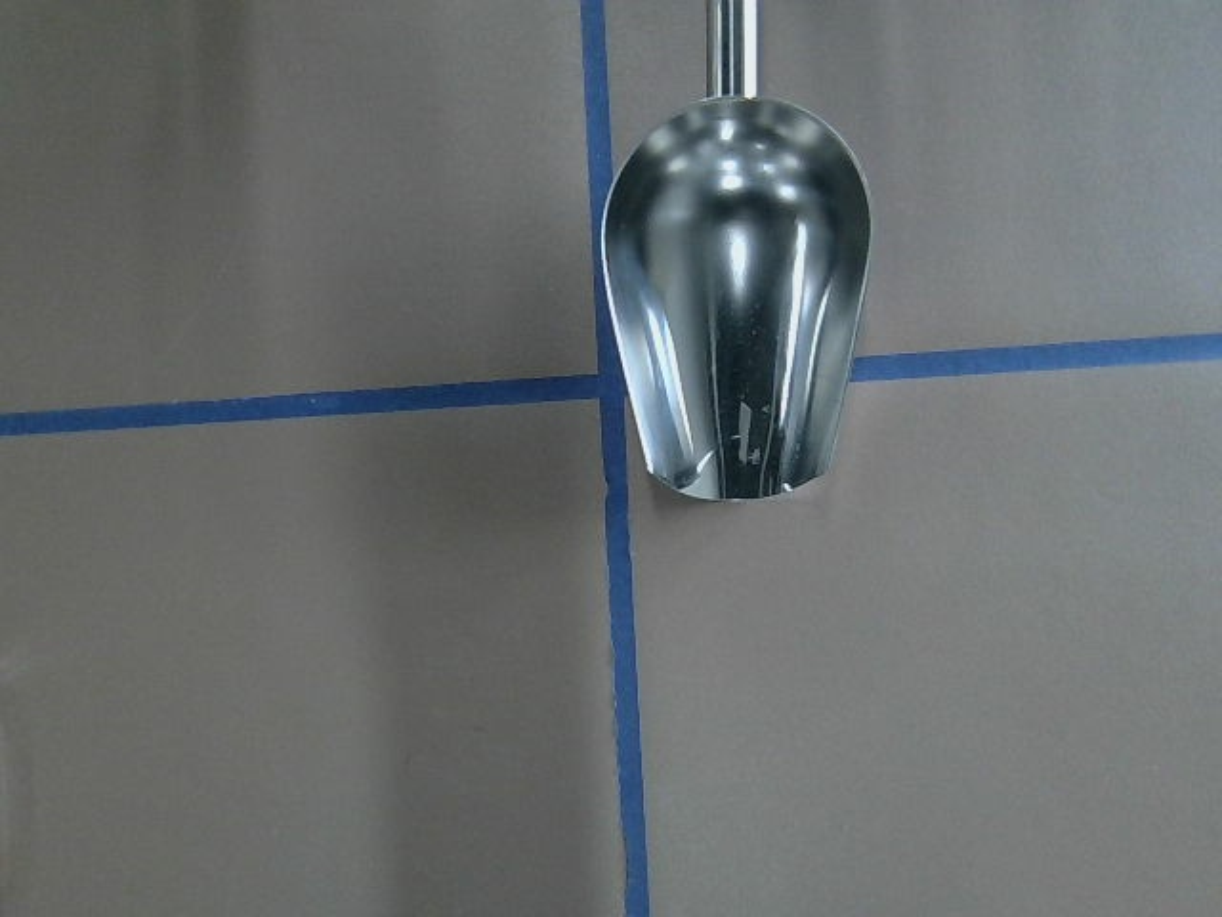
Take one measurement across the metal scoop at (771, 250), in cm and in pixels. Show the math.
Actual size ≈ 9.6 cm
Edges: (602, 250), (869, 250)
Size in the image = 869 - 602 = 267 px
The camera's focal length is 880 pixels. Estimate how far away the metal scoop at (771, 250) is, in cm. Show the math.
Depth = focal length · actual size / size in the image = 880 · 9.6 / 267 = 31.6 cm
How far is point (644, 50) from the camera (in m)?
0.365
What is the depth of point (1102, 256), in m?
0.344
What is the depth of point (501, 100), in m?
0.370
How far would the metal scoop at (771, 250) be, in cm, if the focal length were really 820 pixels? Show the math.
Depth = focal length · actual size / size in the image = 820 · 9.6 / 267 = 29.5 cm
